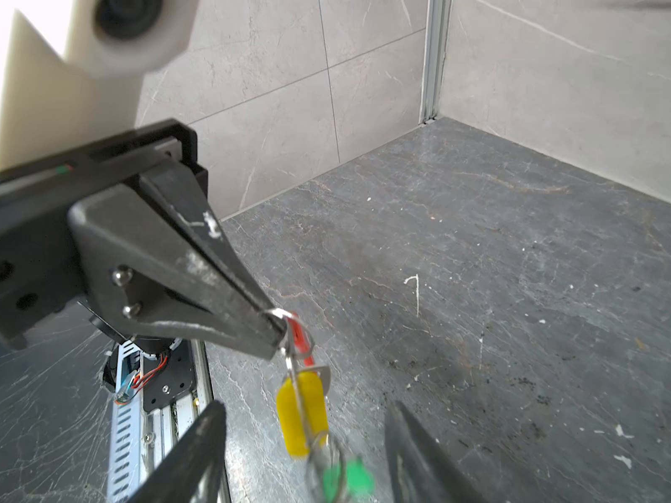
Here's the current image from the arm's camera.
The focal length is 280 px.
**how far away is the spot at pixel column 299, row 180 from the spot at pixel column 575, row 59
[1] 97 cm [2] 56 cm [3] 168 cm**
[2] 56 cm

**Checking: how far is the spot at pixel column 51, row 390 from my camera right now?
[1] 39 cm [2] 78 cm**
[1] 39 cm

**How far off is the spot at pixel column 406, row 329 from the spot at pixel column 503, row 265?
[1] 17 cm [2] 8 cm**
[1] 17 cm

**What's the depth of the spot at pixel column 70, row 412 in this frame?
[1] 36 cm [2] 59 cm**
[1] 36 cm

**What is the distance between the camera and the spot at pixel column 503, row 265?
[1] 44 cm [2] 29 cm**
[1] 44 cm

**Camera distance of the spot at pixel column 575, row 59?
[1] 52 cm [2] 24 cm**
[1] 52 cm

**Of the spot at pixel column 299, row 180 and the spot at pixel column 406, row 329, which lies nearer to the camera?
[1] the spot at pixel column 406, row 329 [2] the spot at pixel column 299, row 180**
[1] the spot at pixel column 406, row 329

